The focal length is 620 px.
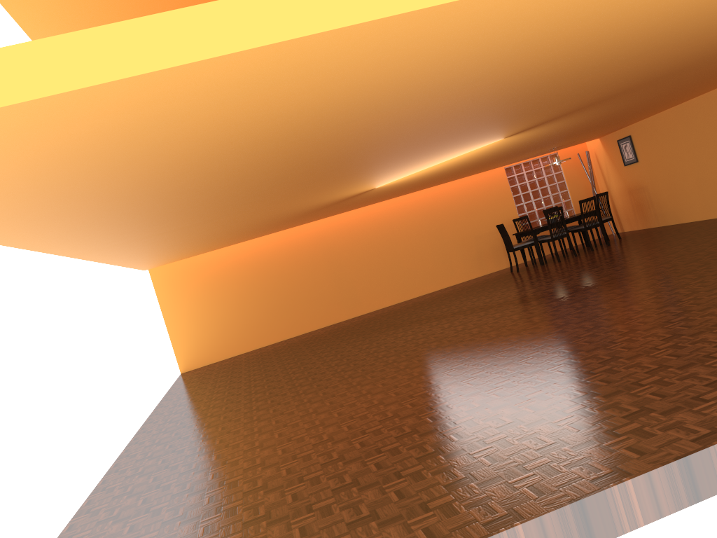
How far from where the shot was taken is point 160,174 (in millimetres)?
3297

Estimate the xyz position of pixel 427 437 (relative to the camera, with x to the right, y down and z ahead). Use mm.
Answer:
(355, 866, 3194)

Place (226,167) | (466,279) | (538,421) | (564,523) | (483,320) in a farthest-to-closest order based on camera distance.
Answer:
1. (466,279)
2. (483,320)
3. (226,167)
4. (538,421)
5. (564,523)

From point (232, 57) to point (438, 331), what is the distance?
4.79 meters

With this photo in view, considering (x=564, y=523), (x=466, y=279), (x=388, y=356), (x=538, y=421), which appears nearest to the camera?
(x=564, y=523)

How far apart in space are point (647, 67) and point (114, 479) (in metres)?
4.91

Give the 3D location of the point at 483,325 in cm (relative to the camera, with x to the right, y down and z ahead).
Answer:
(120, 54, 596)

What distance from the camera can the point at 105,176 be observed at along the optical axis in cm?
297

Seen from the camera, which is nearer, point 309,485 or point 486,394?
point 309,485

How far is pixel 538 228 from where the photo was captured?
31.7ft

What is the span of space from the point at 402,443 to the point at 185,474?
1516 millimetres

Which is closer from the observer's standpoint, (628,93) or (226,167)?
(226,167)

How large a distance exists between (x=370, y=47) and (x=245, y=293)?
8.21m

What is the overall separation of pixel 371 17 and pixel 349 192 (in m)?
5.20

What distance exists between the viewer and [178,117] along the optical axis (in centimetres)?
240

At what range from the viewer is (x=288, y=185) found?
16.9 feet

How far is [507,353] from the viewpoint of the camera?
14.8 ft

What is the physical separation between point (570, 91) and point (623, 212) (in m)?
6.91

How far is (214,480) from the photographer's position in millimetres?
3584

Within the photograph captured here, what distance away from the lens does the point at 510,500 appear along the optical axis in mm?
2229

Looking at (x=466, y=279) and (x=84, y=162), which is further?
(x=466, y=279)

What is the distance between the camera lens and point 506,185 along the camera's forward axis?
11.0 metres

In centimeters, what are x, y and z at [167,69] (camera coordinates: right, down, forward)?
(-58, -61, 190)
